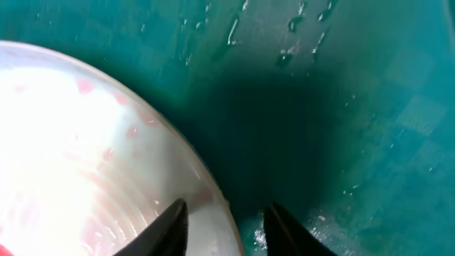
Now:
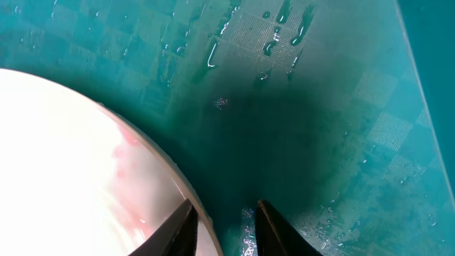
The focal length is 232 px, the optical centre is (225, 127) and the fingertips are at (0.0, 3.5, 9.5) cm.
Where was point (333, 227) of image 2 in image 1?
[353, 213]
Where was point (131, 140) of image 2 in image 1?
[148, 120]
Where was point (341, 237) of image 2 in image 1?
[362, 224]
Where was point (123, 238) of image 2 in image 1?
[136, 217]
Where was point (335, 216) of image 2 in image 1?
[357, 203]
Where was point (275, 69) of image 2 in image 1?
[299, 47]
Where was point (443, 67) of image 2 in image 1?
out of view
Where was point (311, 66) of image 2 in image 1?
[339, 44]
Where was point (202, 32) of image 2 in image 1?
[224, 6]
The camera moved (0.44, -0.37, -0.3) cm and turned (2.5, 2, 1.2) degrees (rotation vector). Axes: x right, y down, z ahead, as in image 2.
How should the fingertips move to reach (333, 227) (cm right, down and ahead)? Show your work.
Same point in image 1: (353, 213)
Lens distortion: small
Corrected for the turn = (353, 213) rotated by (-2.5, -2, -1.2) degrees = (347, 220)
Parallax in x = 347 − 333 = 14 px
Pixels from centre = 347 − 225 = 122 px
Depth = (focal length × move right − pixels from centre × move ahead) ÷ parallax = (232 × 0.44 − 122 × (-0.3)) ÷ 14 = (102.08 − (-36.6)) ÷ 14 = 138.68 ÷ 14 = 9.9 cm
Right of the camera = (x − centre x) × depth ÷ focal length = (333 − 225) × 9.9 ÷ 232 = 4.6 cm
Down from the camera = (y − centre y) × depth ÷ focal length = (227 − 127) × 9.9 ÷ 232 = 4.3 cm
Offset = (right, down, depth) − fingertips = (4.6, 4.3, 9.9) − (0.0, 3.5, 9.5) = (4.6, 0.8, 0.4) cm
Between the fingers? maybe
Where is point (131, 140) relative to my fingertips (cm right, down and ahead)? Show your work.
Same point in image 1: (148, 120)
Lens distortion: small
Corrected for the turn = (148, 120) rotated by (-2.5, -2, -1.2) degrees = (139, 132)
Parallax in x = 139 − 131 = 8 px, too small to triangulate
Depth by eye ≈ 9.7 cm
Right of the camera = (x − centre x) × depth ÷ focal length = (131 − 225) × 9.7 ÷ 232 = -3.9 cm
Down from the camera = (y − centre y) × depth ÷ focal length = (140 − 127) × 9.7 ÷ 232 = 0.5 cm
Offset = (right, down, depth) − fingertips = (-3.9, 0.5, 9.7) − (0.0, 3.5, 9.5) = (-3.9, -3.0, 0.2) cm
Between the fingers? no
